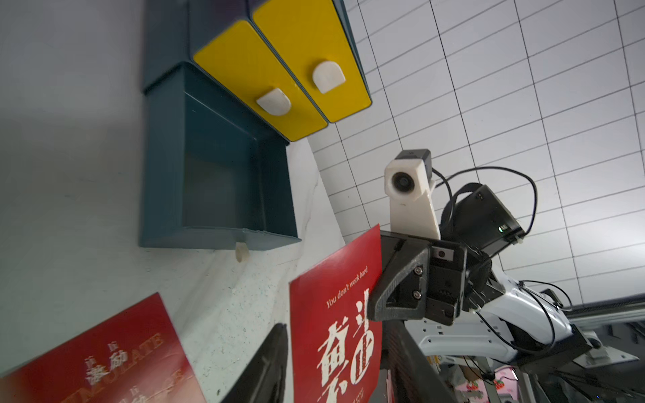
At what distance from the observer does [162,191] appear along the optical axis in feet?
0.665

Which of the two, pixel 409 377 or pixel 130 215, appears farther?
pixel 130 215

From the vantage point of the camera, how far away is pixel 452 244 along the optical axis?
0.693 ft

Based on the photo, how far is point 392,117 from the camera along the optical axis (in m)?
0.662

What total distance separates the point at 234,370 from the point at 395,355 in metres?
0.254

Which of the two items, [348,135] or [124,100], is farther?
[348,135]

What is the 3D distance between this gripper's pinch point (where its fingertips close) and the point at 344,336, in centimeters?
5.4

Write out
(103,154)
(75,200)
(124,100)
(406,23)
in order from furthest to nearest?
(406,23)
(124,100)
(103,154)
(75,200)

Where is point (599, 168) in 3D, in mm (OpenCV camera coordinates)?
(677, -80, 571)

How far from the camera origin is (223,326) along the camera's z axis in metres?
0.261

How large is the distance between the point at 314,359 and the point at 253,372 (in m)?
0.063

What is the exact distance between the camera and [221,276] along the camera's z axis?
0.278m

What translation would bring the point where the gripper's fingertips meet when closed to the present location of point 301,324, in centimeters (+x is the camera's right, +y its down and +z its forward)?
(-1.5, 0.4, 1.2)

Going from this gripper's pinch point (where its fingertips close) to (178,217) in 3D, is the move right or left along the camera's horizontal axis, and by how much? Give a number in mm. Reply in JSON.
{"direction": "left", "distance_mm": 127}

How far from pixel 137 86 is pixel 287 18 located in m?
0.182

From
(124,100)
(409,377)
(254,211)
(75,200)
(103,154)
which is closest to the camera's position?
(409,377)

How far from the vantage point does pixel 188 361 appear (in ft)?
0.708

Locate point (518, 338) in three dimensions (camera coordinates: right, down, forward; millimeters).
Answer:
(330, 226, 401)

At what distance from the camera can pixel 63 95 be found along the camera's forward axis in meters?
0.188

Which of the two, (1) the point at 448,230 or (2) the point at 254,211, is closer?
(1) the point at 448,230

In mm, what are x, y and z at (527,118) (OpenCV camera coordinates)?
(505, -203, 586)

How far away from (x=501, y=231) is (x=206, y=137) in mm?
383

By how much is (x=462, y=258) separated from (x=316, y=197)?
0.478 metres

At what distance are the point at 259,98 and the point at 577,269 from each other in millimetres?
896

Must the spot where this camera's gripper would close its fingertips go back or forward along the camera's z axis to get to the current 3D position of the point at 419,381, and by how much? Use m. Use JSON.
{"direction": "back", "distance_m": 0.027}

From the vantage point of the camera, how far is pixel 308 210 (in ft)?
1.889

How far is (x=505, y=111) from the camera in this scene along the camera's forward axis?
595 millimetres
